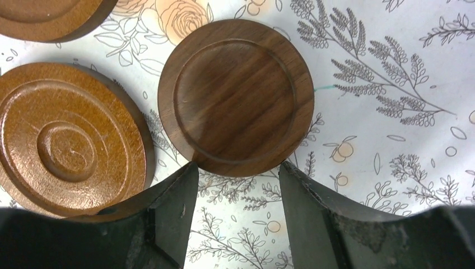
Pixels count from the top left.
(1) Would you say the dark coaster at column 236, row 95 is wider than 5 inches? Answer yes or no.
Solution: No
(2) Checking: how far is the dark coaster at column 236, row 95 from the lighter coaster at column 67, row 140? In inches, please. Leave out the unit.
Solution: 4.4
